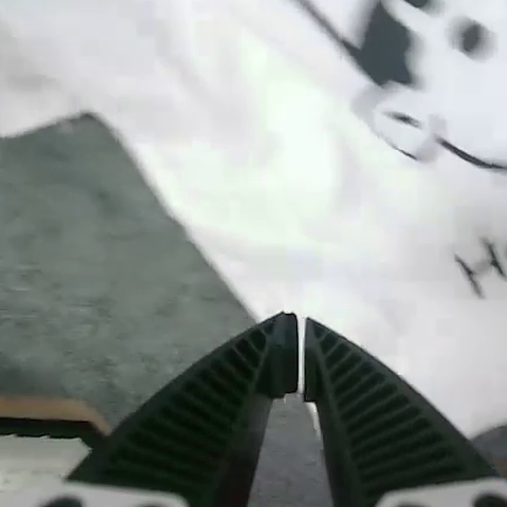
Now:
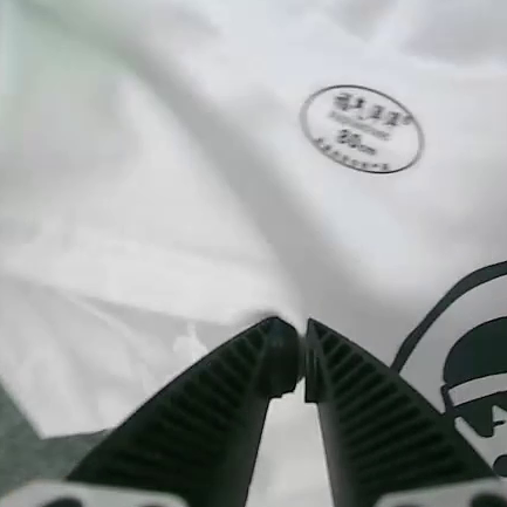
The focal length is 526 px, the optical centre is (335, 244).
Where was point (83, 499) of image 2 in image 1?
on the gripper
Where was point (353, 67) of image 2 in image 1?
out of view
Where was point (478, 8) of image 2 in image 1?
out of view
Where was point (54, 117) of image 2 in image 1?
out of view
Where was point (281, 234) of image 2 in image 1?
out of view
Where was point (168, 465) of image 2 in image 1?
on the gripper
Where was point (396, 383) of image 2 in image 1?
on the gripper
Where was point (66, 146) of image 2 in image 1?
out of view
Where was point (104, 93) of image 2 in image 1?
out of view
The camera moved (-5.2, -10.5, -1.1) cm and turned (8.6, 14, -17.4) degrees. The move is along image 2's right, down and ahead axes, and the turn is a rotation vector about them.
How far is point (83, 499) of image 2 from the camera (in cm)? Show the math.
Same point in image 1: it moves with the camera, so can't triangulate
Depth by eye ≈ 7.1 cm
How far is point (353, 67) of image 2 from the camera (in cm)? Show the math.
Same point in image 1: out of view, so can't triangulate
Depth by eye ≈ 14.9 cm
